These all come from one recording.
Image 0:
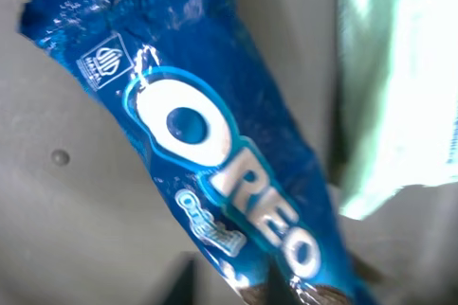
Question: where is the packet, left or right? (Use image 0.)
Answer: left

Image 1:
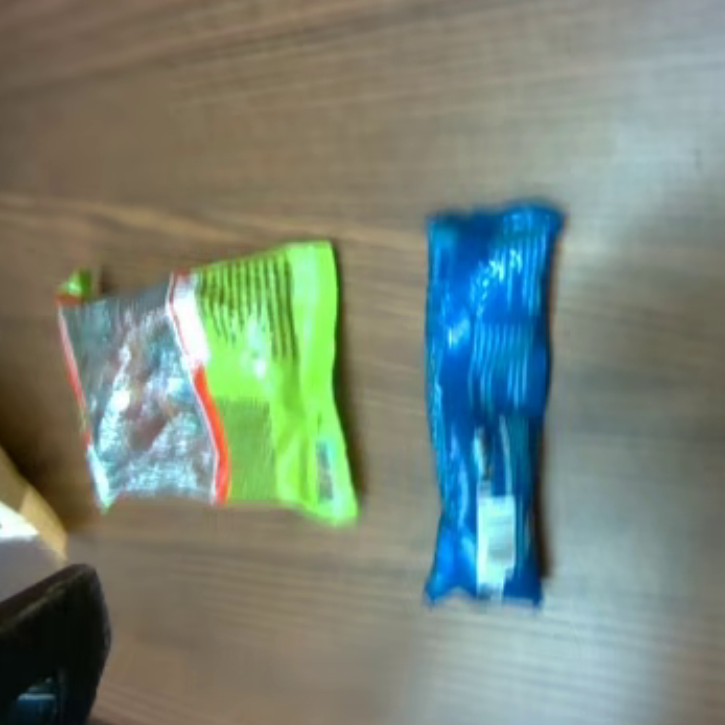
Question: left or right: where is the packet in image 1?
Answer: right

